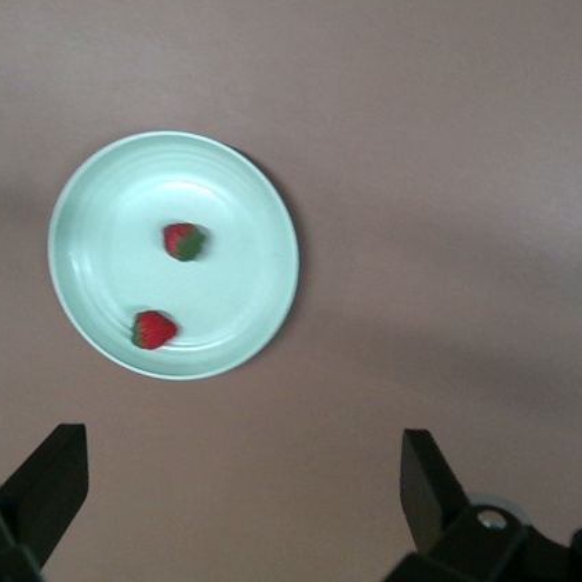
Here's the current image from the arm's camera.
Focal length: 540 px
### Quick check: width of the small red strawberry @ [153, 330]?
roughly 3.5 cm

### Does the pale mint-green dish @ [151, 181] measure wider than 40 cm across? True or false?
false

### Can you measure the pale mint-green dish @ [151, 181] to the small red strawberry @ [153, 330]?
roughly 12.0 cm

